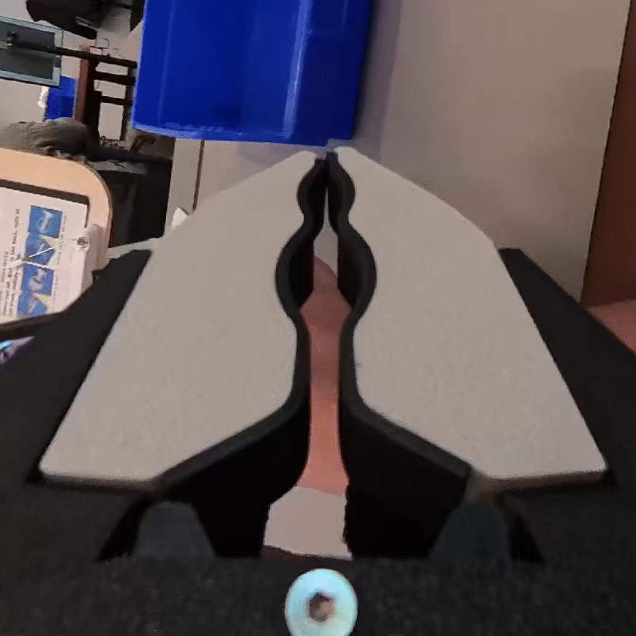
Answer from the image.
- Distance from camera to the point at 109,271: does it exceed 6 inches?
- No
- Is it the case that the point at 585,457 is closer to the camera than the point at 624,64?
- Yes
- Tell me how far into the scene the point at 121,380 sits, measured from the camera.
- Estimated at 3.0 inches.
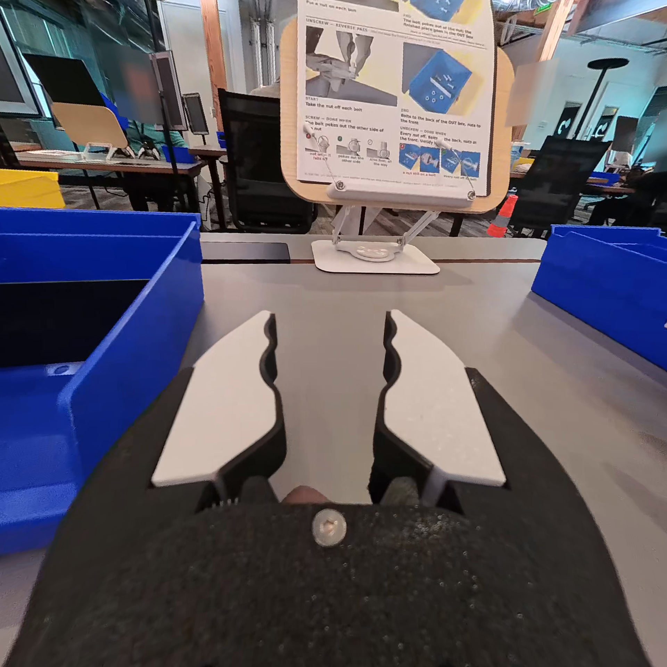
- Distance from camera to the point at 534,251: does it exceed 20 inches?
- Yes
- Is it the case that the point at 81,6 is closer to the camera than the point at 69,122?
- No
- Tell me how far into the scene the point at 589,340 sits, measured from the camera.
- Estimated at 13.9 inches.
